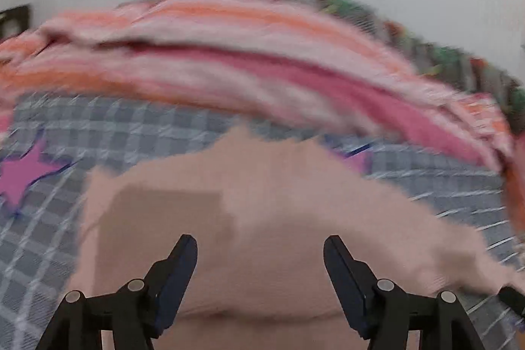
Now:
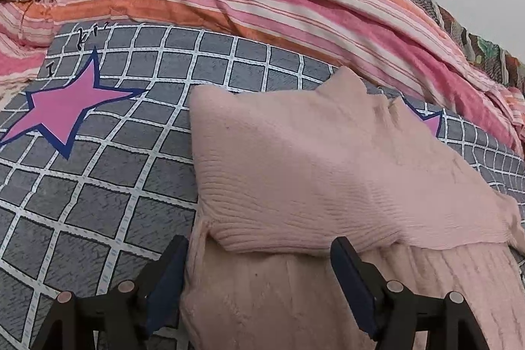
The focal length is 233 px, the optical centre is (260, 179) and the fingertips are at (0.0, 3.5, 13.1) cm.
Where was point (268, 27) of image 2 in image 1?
[174, 87]
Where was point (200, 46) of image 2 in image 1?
[118, 116]
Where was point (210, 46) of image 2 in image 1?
[125, 115]
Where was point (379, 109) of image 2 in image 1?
[282, 157]
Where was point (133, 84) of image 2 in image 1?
[69, 155]
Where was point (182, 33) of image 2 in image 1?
[105, 104]
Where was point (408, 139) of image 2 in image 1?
[319, 184]
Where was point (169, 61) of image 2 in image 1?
[94, 132]
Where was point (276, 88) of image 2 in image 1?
[176, 148]
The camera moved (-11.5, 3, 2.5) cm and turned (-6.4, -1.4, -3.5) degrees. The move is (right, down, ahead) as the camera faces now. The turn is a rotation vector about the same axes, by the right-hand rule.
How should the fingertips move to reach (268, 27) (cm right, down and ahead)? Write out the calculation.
Same point in image 1: (174, 87)
Lens distortion: too large to triangulate
Depth by eye ≈ 25.4 cm
Right of the camera ≈ 1.0 cm
Down from the camera ≈ -19.7 cm
From the fingertips = (right, down, depth) - fingertips = (1.0, -19.7, 25.4) - (0.0, 3.5, 13.1) = (1.0, -23.2, 12.3) cm
Would closing now pinch that exact spot? no
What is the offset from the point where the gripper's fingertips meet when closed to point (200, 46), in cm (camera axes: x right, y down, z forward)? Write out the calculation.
Same point in image 1: (118, 116)
Lens distortion: too large to triangulate
Depth by eye ≈ 23.1 cm
Right of the camera ≈ -6.9 cm
Down from the camera ≈ -15.3 cm
From the fingertips = (right, down, depth) - fingertips = (-6.9, -15.3, 23.1) - (0.0, 3.5, 13.1) = (-6.9, -18.8, 10.0) cm
Would closing now pinch that exact spot? no
